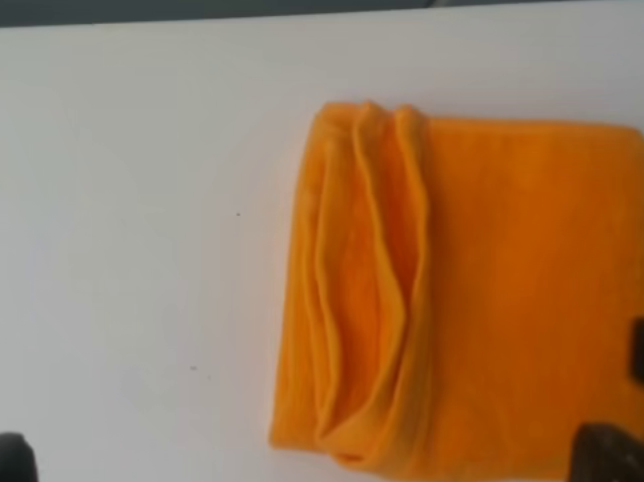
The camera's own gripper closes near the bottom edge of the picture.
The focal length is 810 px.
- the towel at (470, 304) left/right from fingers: right: 9.0 cm
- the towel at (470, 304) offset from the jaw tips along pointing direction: 23.3 cm
